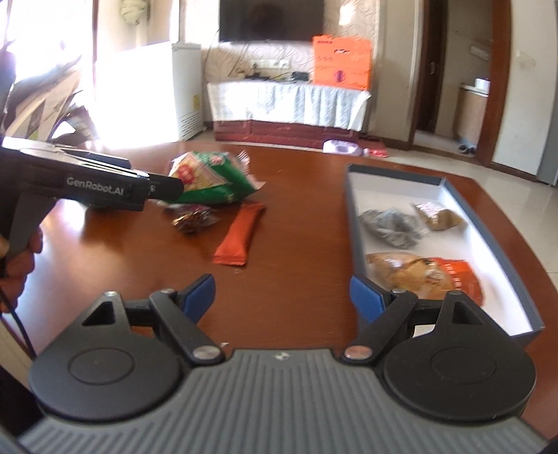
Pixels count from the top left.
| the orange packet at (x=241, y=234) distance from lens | 11.1 in |
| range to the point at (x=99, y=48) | 61.6 in |
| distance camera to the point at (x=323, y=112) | 70.7 in |
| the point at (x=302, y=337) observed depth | 7.4 in |
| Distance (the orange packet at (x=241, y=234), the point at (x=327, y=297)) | 4.5 in |
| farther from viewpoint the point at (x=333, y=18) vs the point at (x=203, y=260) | the point at (x=333, y=18) |
